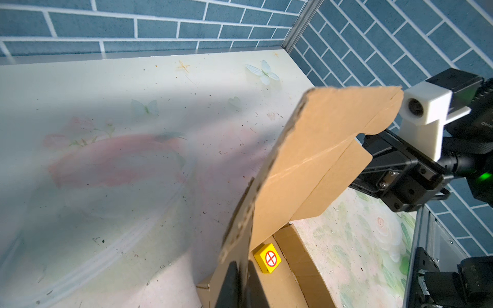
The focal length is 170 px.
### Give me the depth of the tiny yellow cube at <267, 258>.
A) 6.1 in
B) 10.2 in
B)

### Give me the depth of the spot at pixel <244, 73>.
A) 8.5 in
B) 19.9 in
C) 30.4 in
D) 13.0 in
B)

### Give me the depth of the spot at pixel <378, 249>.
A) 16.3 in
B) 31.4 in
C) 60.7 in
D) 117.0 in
A)

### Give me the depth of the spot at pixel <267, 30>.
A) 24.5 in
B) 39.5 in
A)

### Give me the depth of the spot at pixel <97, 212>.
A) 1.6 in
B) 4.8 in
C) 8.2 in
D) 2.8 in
C)

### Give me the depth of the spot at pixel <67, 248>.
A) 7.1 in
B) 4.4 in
A)

